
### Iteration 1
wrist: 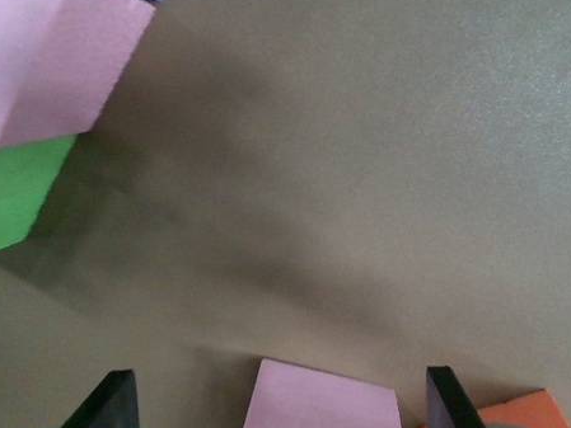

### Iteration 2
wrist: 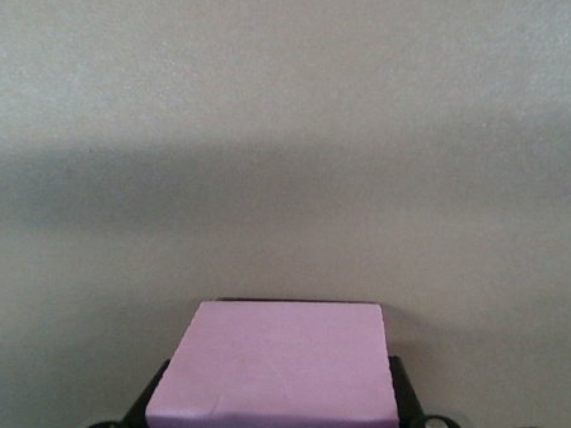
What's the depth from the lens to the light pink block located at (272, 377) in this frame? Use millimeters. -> 123 millimetres
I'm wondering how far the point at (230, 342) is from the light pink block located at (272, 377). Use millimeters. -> 21 millimetres
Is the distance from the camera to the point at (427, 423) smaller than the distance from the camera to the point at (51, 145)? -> yep
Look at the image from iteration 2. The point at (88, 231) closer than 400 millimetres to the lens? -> yep
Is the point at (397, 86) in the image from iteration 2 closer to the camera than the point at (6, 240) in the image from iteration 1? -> yep
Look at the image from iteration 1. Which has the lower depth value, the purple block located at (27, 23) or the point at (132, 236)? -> the purple block located at (27, 23)
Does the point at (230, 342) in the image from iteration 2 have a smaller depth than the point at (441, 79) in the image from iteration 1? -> yep
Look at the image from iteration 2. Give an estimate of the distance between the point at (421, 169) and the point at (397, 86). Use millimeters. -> 28 millimetres
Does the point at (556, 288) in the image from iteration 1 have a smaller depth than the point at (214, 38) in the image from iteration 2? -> nope
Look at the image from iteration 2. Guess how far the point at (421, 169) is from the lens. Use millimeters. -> 158 millimetres
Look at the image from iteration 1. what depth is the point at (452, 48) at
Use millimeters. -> 184 millimetres
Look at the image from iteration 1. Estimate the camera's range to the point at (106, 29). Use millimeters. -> 168 millimetres
